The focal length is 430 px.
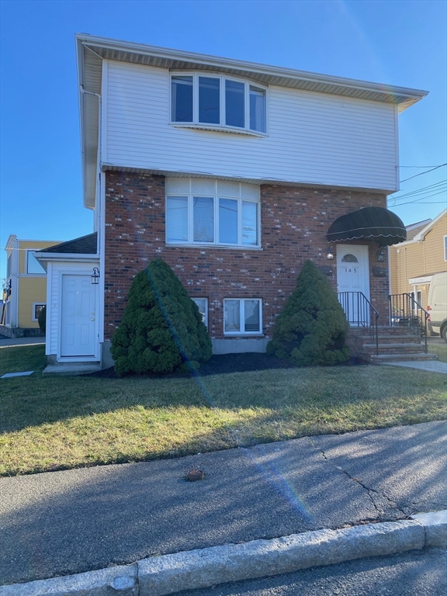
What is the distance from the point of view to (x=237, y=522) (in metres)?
3.11

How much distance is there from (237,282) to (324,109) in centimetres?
528

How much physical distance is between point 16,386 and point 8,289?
927 inches

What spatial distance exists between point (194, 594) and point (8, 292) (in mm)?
30558

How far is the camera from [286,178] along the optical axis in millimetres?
11180

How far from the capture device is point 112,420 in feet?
17.7

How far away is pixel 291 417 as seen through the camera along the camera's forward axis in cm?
542

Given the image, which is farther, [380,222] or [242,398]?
[380,222]

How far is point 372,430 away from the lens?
511 centimetres

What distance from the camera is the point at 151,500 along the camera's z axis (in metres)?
3.44

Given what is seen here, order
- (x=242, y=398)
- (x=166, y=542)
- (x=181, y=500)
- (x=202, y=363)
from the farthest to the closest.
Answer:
1. (x=202, y=363)
2. (x=242, y=398)
3. (x=181, y=500)
4. (x=166, y=542)

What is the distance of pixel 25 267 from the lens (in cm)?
2684

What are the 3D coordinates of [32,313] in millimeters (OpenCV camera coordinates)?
(-11740, 980, 26469)

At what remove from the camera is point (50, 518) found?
10.5ft

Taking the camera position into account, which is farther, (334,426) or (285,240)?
(285,240)

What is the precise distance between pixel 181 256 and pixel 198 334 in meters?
2.17

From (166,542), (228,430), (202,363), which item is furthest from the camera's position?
(202,363)

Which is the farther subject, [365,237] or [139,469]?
[365,237]

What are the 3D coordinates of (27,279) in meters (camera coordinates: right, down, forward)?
(-12.17, -1.13, 26.67)

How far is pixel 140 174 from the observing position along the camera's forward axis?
10547 millimetres

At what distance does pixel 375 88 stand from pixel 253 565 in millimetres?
12066

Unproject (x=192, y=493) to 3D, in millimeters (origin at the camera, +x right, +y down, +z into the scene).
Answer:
(-254, 1617, 3559)

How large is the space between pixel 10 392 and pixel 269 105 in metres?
9.08
